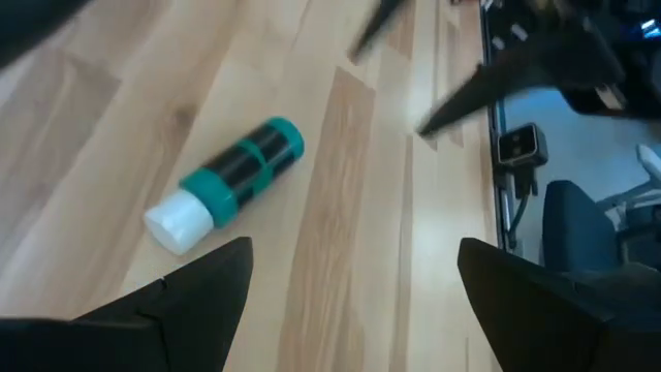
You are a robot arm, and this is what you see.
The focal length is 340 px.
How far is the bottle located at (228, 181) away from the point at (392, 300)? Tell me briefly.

About 155 mm.

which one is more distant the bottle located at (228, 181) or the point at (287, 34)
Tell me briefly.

It's the point at (287, 34).

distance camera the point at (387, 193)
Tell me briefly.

288 mm or so.

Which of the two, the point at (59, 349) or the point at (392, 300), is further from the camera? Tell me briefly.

The point at (392, 300) is farther.

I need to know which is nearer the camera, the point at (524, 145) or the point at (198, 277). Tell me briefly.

The point at (198, 277) is nearer.

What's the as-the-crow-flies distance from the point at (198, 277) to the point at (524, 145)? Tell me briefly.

I'd say 401 mm.

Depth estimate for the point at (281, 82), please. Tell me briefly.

Approximately 262 mm.

